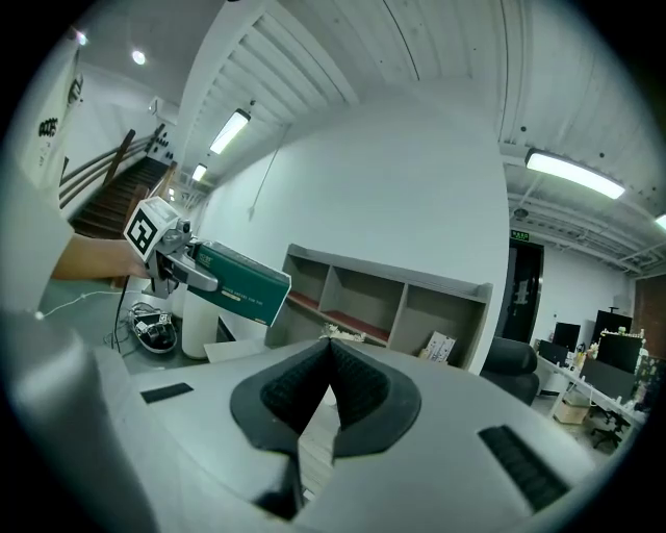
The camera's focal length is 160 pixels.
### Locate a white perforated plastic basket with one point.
I can't spot any white perforated plastic basket.

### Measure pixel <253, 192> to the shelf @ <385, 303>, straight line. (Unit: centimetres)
Straight-line distance, pixel <253, 192> to the shelf @ <385, 303>: 193 cm.

